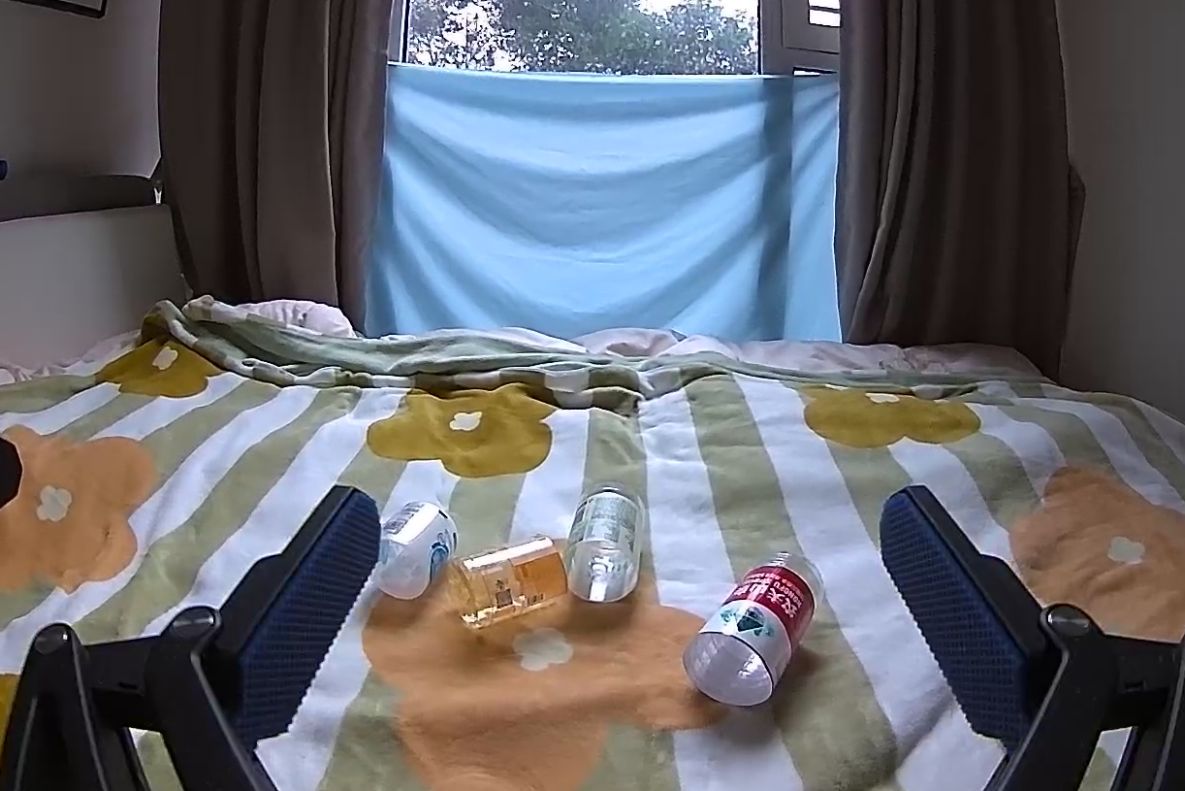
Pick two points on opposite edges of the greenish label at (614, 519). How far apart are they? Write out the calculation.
Real size ~ 5.5 cm
Edges: (575, 515), (639, 523)
Apparent size = sqrt((639 - 575)**2 + (523 - 515)**2) = 64 px
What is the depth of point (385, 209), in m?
1.28
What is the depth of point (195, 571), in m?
0.41
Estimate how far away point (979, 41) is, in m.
1.04
